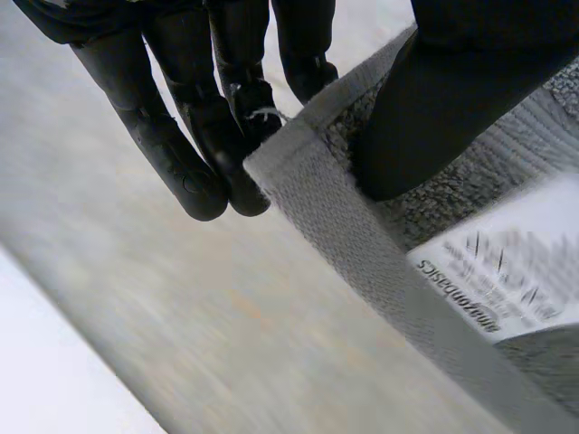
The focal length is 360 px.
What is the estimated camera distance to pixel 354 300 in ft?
1.625

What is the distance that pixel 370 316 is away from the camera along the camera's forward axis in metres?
0.486
